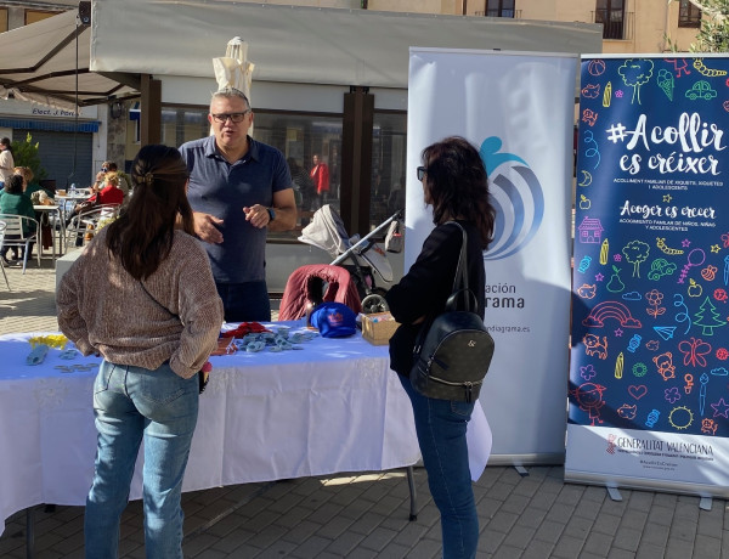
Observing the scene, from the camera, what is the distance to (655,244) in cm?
420

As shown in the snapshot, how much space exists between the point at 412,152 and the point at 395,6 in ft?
72.9

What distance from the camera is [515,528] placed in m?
3.78

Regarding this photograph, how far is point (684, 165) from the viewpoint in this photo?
414 centimetres

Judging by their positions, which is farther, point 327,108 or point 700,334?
point 327,108

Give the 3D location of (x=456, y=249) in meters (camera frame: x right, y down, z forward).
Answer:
(0.30, -0.10, 2.61)

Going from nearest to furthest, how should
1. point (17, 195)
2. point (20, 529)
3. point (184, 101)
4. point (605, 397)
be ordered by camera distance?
point (20, 529), point (605, 397), point (184, 101), point (17, 195)

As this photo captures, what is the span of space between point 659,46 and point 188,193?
104 ft

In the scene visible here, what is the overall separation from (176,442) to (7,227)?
30.3 ft

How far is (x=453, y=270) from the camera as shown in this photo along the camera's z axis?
2.63 m

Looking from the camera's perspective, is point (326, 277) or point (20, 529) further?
point (326, 277)

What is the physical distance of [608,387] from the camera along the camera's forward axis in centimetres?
430

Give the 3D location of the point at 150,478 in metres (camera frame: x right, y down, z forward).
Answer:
(-0.67, 0.62, 2.53)

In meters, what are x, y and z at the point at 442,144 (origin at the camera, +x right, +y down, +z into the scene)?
(0.27, -0.46, 2.76)

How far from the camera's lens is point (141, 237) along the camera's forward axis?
2.42 metres

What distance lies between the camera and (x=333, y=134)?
30.6 ft

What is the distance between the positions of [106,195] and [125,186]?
12.2 ft

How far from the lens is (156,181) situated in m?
2.46

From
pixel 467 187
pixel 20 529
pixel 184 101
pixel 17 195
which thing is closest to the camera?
pixel 467 187

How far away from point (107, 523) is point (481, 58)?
300 centimetres

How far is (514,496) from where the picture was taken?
4172mm

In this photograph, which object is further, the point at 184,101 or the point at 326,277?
the point at 184,101

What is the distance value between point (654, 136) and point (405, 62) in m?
5.21
